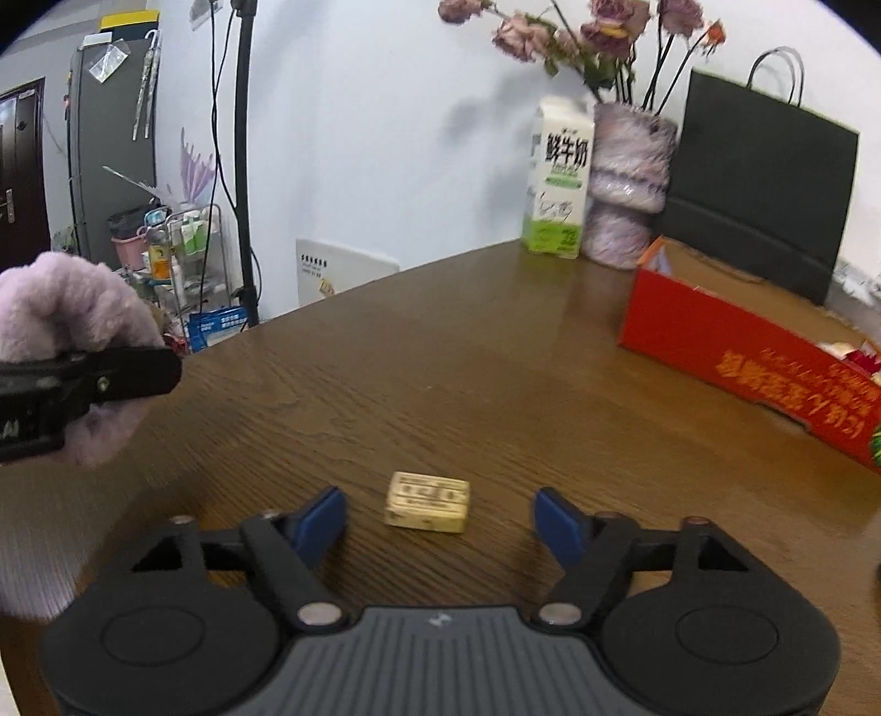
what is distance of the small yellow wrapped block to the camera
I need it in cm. 16.0 centimeters
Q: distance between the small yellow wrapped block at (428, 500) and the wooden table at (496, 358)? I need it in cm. 14.6 centimeters
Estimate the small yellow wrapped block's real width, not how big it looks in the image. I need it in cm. 2.3 centimeters
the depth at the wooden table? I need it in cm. 28.2 centimeters
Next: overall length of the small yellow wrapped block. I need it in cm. 3.3 centimeters
